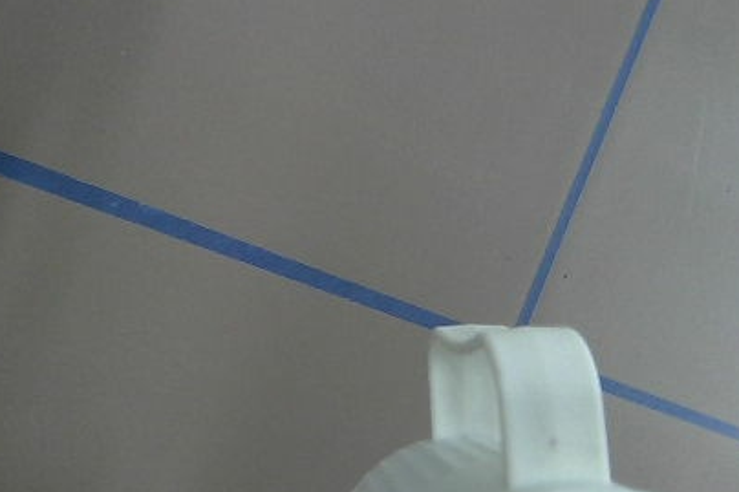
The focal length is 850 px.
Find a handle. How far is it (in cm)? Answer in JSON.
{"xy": [516, 392], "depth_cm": 16.1}
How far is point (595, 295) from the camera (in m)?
0.57
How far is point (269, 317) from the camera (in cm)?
44.0
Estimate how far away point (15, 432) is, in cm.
38.3
